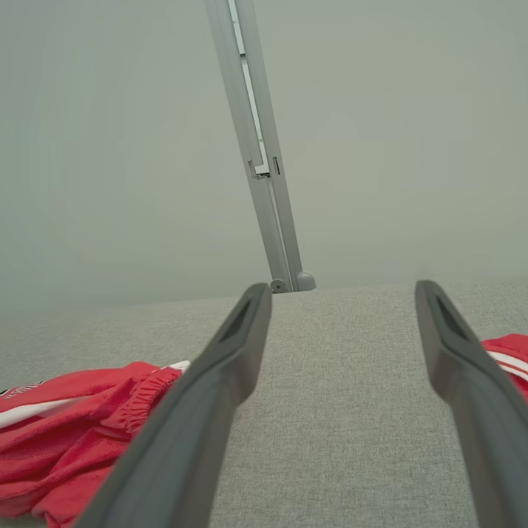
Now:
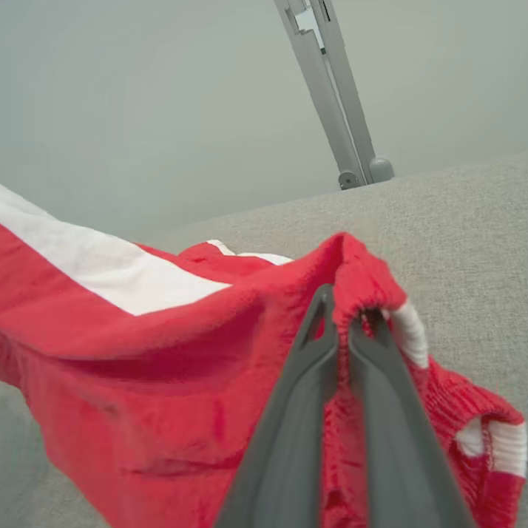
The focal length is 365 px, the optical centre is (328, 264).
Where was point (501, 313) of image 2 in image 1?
[357, 375]
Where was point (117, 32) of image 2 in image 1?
[111, 148]
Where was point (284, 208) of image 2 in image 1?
[227, 302]
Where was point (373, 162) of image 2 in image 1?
[300, 275]
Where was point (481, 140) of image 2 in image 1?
[381, 270]
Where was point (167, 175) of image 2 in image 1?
[119, 262]
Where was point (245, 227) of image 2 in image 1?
[195, 312]
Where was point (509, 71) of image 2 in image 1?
[400, 226]
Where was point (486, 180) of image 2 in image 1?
[367, 299]
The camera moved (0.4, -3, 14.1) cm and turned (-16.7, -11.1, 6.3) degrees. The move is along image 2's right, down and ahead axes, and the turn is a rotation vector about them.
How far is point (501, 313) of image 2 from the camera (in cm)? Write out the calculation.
Same point in image 1: (357, 375)
Lens distortion: small
With the camera's turn undone = (357, 375) rotated by (16.7, 11.1, -6.3) degrees = (434, 260)
Parallax in x = 434 − 501 = -67 px
Pixels from centre = 434 − 328 = 106 px
Depth = (focal length × move right − pixels from centre × move ahead) / parallax = (365 × 0.4 − 106 × 14.1) / (-67) = (146 − 1494.6) / (-67) = -1348.6 / (-67) = 20.1 cm
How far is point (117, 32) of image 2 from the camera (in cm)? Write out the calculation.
Same point in image 1: (111, 148)
Lens distortion: too large to triangulate
Depth by eye ≈ 56.7 cm
